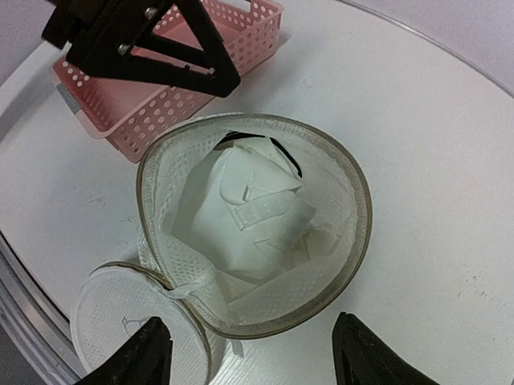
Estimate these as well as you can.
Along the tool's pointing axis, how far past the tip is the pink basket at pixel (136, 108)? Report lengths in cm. 20.9cm or so.
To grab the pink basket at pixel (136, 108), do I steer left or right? Looks like left.
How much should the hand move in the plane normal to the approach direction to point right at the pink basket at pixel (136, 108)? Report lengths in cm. Move the gripper 11.8cm to the left and 5.2cm up.
